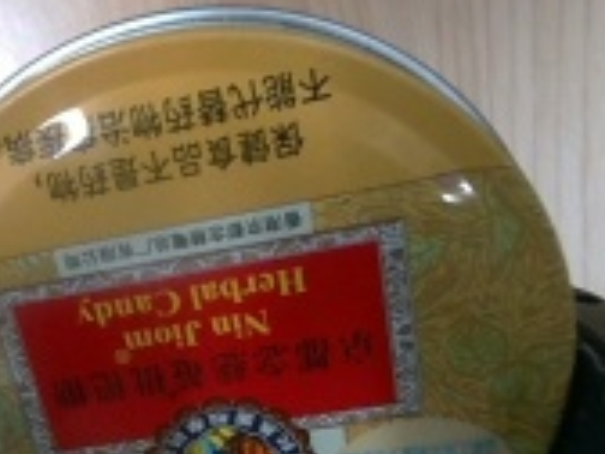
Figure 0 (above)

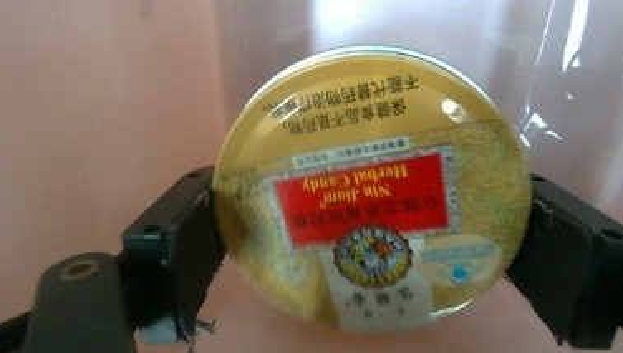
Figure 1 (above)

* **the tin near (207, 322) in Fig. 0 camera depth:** 0.08m
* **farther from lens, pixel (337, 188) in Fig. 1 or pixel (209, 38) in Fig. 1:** pixel (209, 38) in Fig. 1
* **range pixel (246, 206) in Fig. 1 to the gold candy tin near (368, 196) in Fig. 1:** 0.03m
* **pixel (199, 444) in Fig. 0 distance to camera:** 0.08m
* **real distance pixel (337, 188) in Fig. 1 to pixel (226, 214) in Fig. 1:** 0.03m
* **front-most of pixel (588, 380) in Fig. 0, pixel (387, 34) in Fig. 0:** pixel (588, 380) in Fig. 0
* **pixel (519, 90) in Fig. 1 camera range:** 0.12m
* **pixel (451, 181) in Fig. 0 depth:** 0.08m
